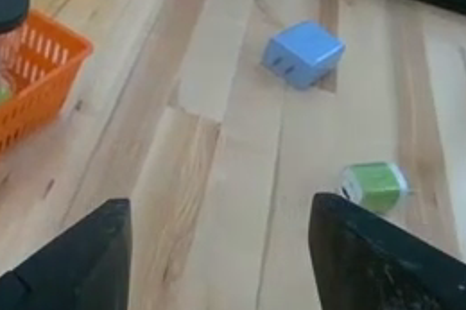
<question>I'm curious how wide the small blue block at (303, 51) is. In millimetres, please. Number only.</question>
<answer>52</answer>
<question>depth from camera for the small blue block at (303, 51)
In millimetres, please. Number only.</question>
<answer>478</answer>
